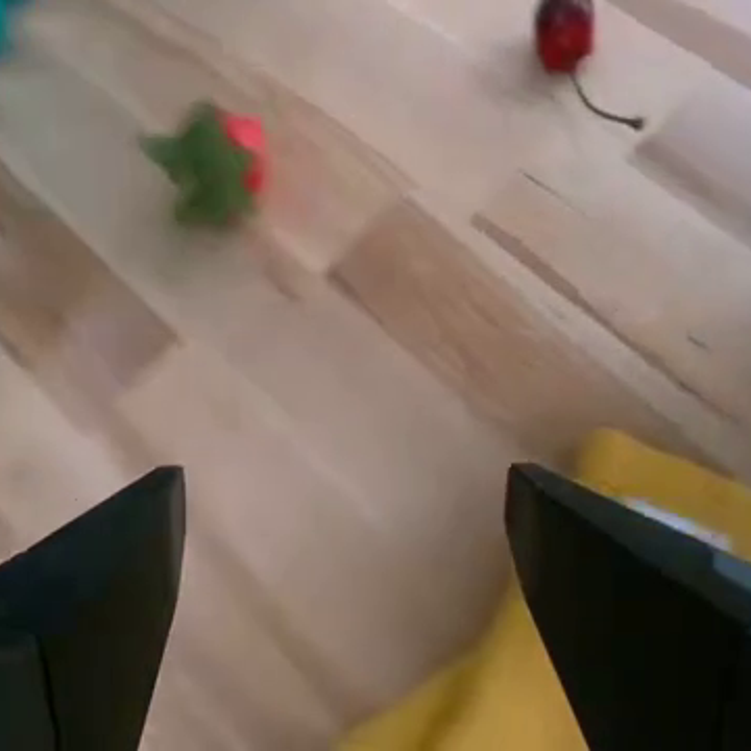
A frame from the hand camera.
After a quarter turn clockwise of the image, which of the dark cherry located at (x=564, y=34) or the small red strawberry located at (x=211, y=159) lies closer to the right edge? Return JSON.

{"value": "the dark cherry"}

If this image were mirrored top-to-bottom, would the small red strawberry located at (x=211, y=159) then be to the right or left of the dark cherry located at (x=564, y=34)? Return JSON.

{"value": "left"}

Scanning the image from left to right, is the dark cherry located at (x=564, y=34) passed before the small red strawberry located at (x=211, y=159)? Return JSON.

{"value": "no"}

